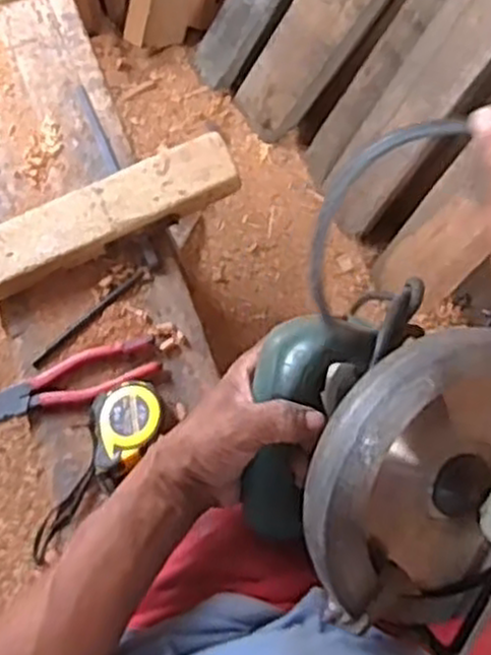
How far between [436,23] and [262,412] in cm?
76.4

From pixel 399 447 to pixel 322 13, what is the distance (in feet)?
2.94

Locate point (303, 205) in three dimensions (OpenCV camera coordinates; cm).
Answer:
(11.3, -24.2, 145.1)

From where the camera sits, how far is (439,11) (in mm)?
1031

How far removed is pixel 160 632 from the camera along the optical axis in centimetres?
55.7

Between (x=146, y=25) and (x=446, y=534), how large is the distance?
1165mm

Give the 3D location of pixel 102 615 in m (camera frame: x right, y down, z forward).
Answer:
(-0.086, 0.167, 0.512)

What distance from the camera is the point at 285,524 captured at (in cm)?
57.4

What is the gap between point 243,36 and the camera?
1.36 metres

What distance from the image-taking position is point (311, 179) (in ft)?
4.74

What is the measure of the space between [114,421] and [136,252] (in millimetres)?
174

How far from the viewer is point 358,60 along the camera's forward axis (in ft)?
4.14

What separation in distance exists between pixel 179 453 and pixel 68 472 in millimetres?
228

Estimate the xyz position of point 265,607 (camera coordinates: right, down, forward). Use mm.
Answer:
(15, 184, 575)

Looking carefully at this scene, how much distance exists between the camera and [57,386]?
0.75 meters

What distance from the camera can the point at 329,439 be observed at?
1.628ft

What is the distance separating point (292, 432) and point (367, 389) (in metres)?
0.07

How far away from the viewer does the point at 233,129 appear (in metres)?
1.47
